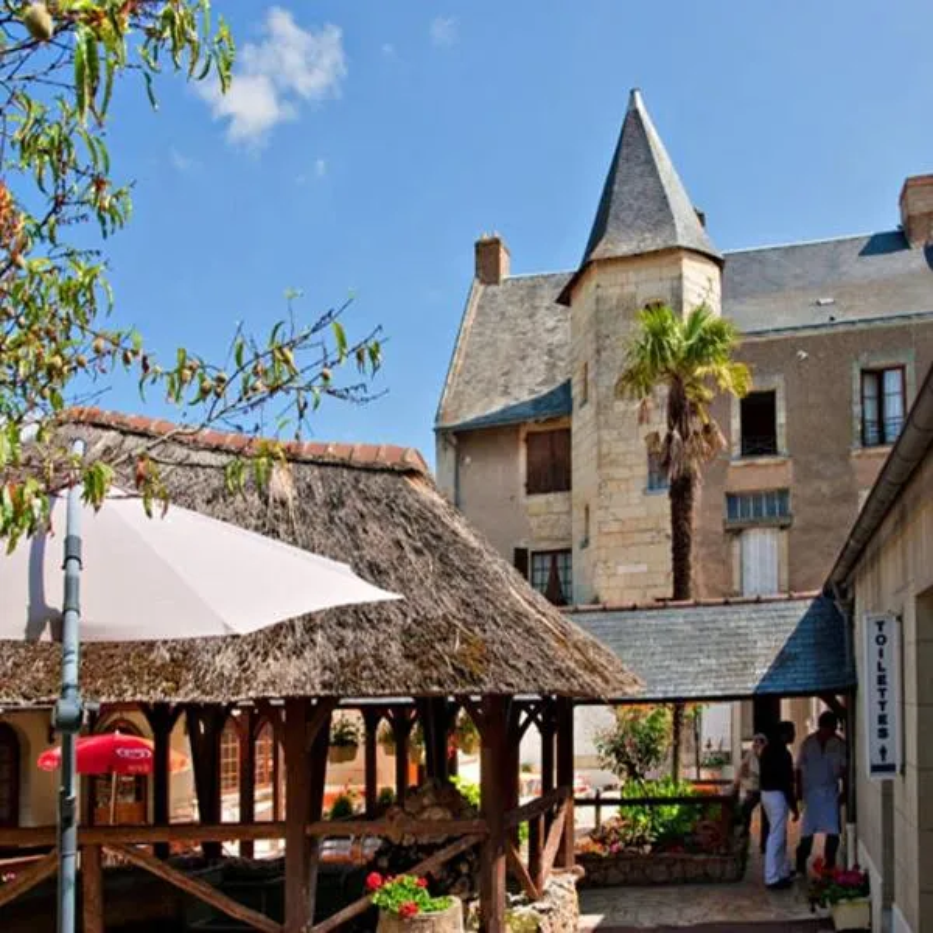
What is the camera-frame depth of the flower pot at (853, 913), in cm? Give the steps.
Edges: (830, 915), (871, 915)
True size parallel to the image plane ~ 31.9 cm
Size in the image = 871 - 830 = 41 px
Focal length ~ 1300 px
Depth = focal length * true size / size in the image = 1300 * 31.9 / 41 = 1011.5 cm
